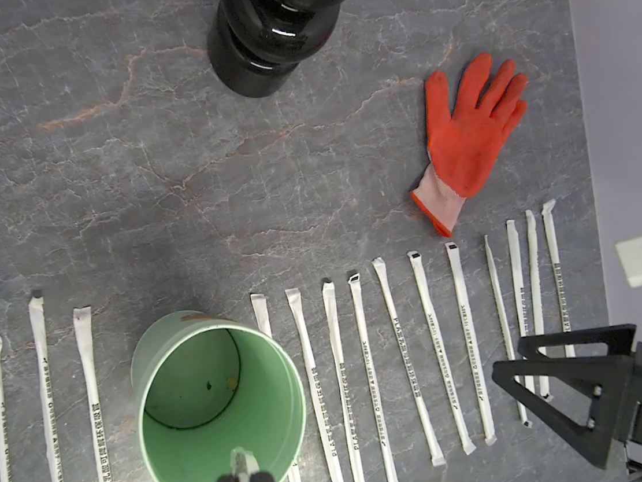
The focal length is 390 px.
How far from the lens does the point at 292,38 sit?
33.4cm

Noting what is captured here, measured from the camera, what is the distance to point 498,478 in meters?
0.52

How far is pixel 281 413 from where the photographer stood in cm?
26.9

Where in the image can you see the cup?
[185, 461]

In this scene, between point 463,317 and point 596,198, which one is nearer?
point 463,317

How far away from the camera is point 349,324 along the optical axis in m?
0.44

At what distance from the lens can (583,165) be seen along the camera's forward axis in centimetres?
64.7

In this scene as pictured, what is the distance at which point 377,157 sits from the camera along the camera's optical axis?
0.48 meters

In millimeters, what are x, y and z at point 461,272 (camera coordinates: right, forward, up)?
(162, 518, -38)

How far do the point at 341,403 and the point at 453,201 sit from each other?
0.859 feet

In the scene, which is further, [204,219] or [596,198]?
[596,198]

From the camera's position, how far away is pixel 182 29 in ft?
1.27

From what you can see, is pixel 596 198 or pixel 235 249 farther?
pixel 596 198

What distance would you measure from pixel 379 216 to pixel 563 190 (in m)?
0.29

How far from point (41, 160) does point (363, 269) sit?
34.4 centimetres

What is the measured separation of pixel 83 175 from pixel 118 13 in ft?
0.50

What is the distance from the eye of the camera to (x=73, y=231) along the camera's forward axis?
0.32 metres

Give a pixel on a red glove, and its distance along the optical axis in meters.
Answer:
(468,131), 0.535 meters

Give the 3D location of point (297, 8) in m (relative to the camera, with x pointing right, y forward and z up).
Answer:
(-0.021, 0.308, 0.161)
